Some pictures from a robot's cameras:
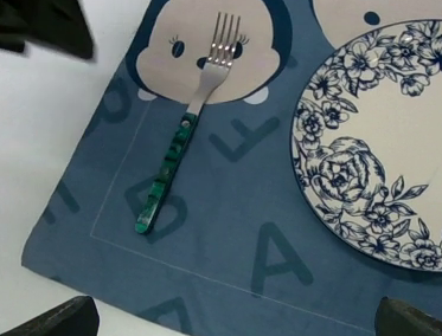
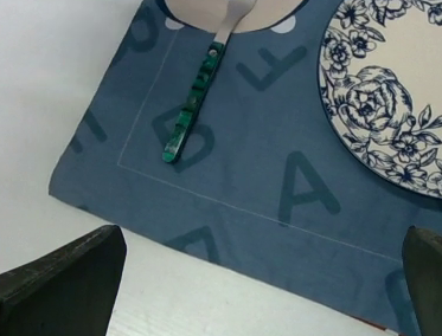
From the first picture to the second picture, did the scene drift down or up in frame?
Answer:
up
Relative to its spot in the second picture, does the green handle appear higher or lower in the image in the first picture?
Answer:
lower
